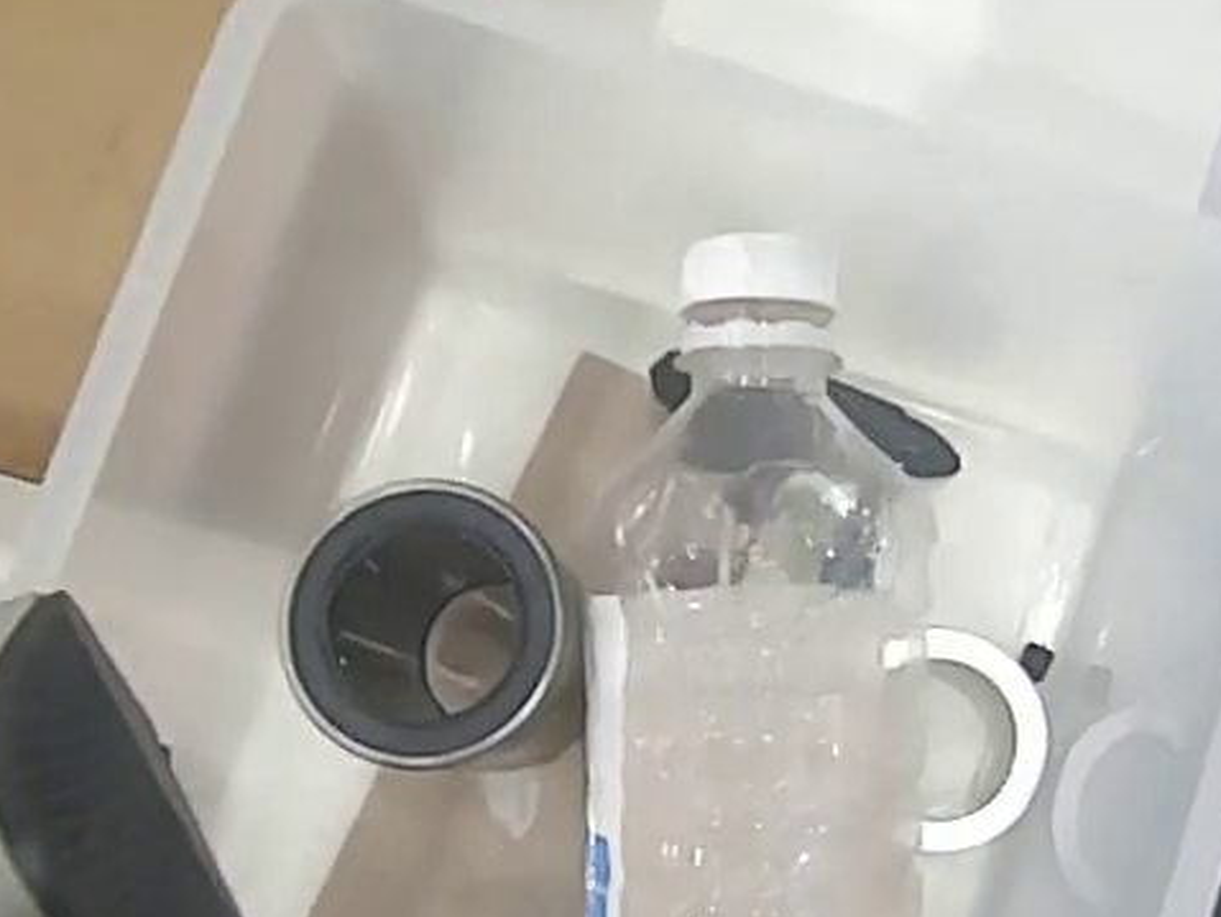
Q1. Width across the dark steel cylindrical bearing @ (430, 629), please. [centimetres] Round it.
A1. Approx. 5 centimetres

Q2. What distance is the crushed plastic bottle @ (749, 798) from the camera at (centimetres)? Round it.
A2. Approx. 21 centimetres

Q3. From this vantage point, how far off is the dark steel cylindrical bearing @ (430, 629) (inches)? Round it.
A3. Approx. 10 inches

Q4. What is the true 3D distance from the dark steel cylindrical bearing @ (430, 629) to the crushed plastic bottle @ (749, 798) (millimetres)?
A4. Approx. 77 millimetres

